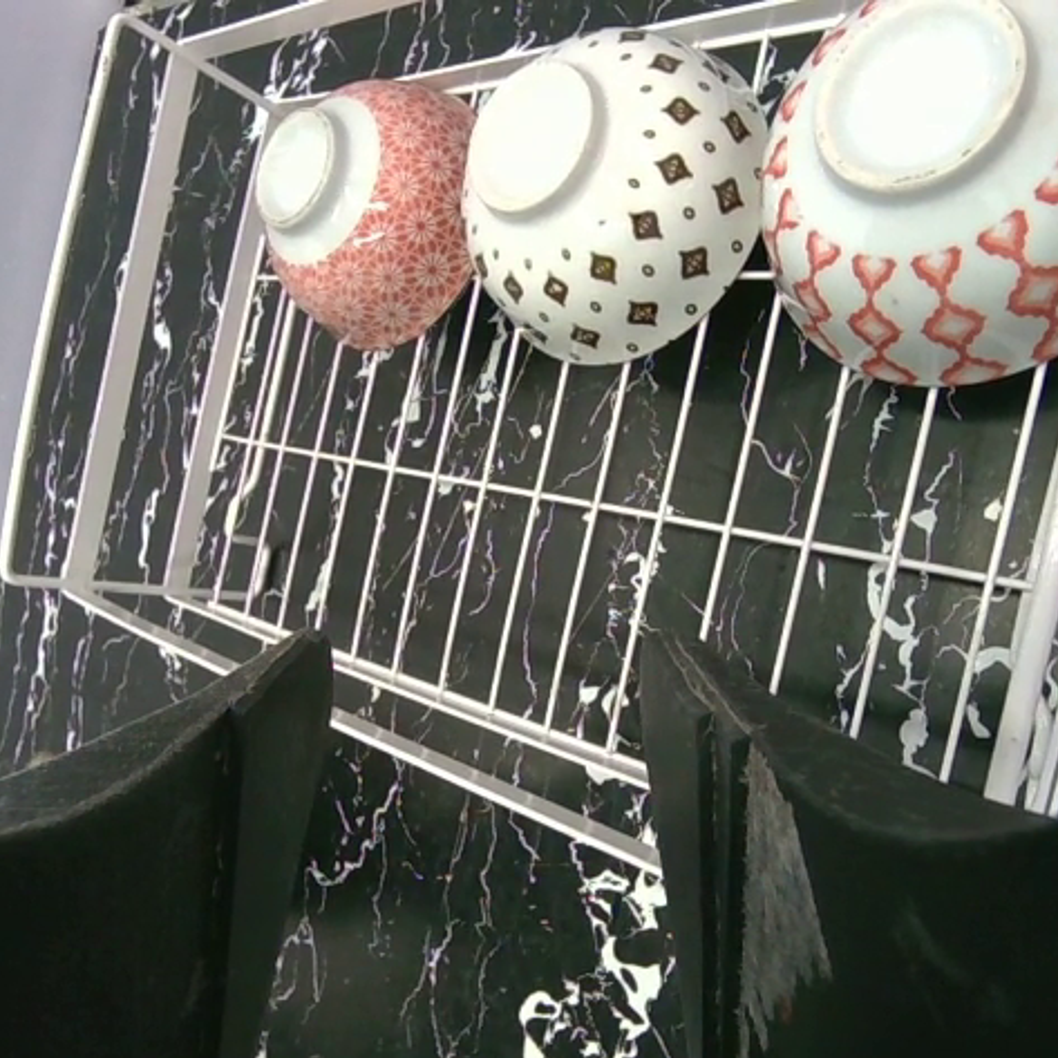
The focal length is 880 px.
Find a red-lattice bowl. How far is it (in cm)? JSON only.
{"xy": [361, 168], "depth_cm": 33.6}
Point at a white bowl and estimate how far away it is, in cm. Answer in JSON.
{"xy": [613, 155], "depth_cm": 26.7}
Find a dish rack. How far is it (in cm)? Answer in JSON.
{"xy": [276, 381], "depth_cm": 45.6}
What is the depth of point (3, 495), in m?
0.715
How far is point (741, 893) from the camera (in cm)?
8.7
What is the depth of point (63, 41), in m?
0.678
